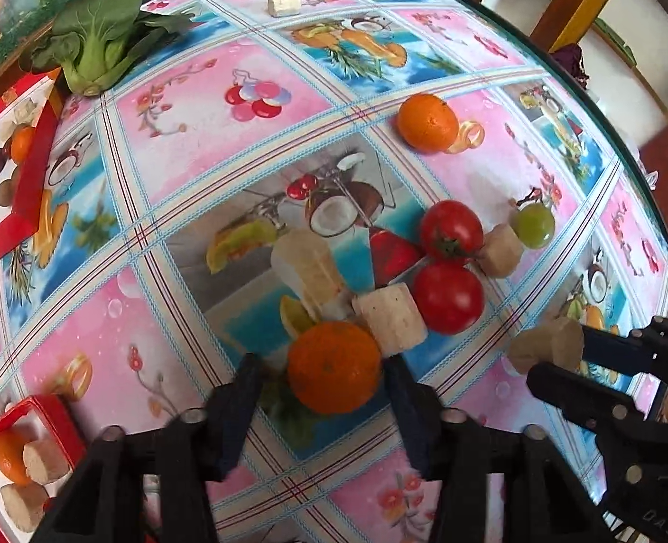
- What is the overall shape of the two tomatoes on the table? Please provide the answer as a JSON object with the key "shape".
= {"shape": "round"}
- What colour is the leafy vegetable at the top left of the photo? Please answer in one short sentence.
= The leafy vegetable is green.
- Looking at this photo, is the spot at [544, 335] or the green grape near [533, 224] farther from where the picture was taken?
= green grape near [533, 224]
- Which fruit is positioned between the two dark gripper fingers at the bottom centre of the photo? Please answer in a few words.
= An orange citrus fruit
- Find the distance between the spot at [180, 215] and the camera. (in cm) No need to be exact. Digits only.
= 14
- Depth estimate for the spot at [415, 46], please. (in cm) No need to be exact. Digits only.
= 20
